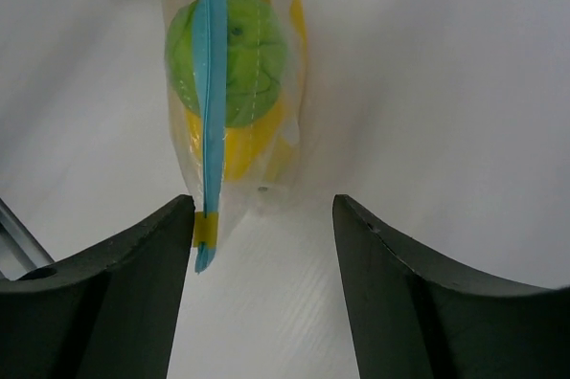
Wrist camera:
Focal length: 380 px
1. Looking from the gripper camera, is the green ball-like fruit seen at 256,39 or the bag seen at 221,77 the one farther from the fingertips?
green ball-like fruit
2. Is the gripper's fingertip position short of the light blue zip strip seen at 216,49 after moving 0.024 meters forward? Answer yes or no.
Yes
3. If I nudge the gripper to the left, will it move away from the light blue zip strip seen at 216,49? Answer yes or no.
No
